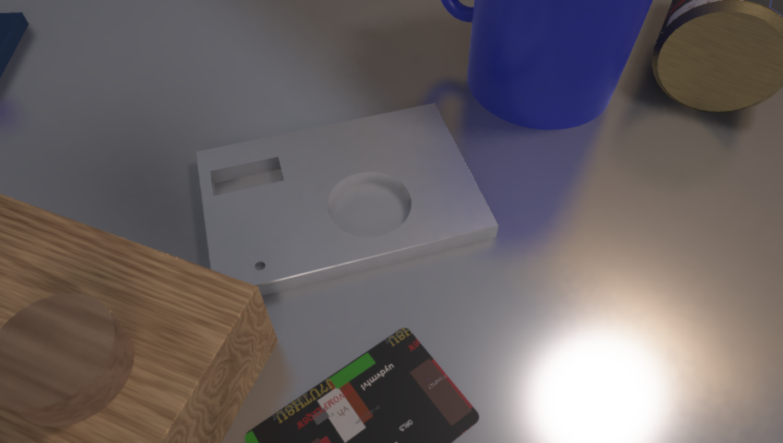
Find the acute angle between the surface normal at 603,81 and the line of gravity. 89 degrees
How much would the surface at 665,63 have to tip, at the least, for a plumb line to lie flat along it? 0 degrees
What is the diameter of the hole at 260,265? 5 millimetres
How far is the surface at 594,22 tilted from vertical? 1 degree
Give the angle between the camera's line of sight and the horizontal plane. 53 degrees
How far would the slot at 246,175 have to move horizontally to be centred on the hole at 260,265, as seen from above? 61 millimetres
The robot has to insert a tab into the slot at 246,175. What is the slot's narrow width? 19 millimetres
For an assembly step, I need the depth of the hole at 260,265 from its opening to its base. 3 millimetres
